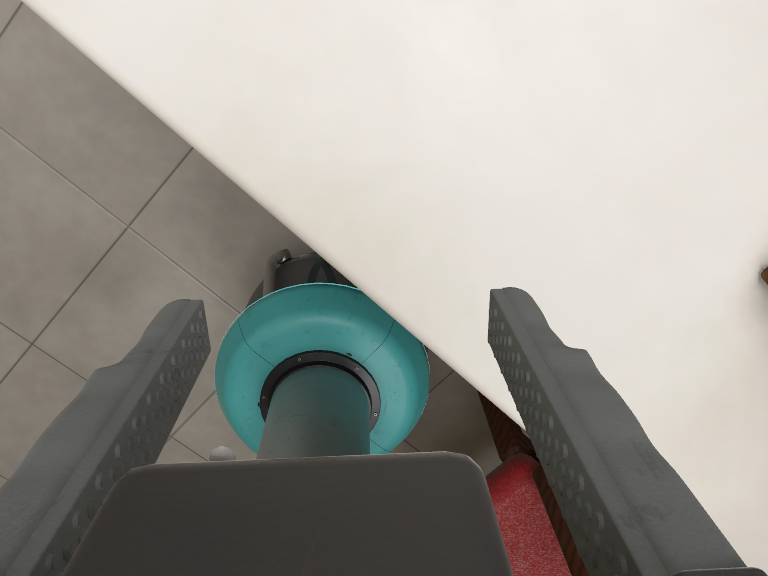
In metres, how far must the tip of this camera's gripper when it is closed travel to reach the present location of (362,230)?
0.278

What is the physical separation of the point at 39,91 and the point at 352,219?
3.228 feet

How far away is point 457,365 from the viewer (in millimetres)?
491

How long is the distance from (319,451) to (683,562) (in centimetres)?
66.0

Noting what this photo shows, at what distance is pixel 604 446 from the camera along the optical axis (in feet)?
0.323

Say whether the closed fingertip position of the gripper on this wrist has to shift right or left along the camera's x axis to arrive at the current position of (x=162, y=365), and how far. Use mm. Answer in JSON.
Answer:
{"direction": "left", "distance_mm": 40}

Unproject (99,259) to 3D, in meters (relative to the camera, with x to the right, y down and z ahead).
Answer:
(-0.612, -0.061, 1.246)

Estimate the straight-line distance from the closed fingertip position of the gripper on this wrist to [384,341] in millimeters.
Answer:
739

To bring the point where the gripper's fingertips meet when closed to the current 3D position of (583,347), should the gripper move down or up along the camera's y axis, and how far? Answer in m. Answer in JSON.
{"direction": "down", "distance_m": 0.041}

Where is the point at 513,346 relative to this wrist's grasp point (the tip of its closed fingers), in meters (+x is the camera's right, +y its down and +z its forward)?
(0.042, 0.005, -0.028)

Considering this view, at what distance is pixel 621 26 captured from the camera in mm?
393

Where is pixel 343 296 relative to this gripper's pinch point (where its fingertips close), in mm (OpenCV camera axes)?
(-53, 4, 740)

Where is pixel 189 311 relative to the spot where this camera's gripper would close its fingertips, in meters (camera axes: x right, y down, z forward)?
(-0.042, -0.003, -0.012)

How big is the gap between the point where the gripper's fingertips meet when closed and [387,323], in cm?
74.9

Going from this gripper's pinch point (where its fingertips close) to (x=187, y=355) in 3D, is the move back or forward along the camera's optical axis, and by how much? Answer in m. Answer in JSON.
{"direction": "back", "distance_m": 0.022}

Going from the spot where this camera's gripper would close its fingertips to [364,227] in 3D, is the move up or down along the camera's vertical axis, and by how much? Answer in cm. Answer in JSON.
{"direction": "up", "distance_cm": 5.5}

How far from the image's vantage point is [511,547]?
0.948m

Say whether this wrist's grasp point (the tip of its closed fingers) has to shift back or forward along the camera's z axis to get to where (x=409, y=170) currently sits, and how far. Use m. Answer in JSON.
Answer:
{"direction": "forward", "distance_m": 0.257}

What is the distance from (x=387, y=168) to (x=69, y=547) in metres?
0.363

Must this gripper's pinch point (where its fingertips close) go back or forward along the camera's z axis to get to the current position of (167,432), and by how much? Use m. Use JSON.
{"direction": "back", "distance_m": 0.038}
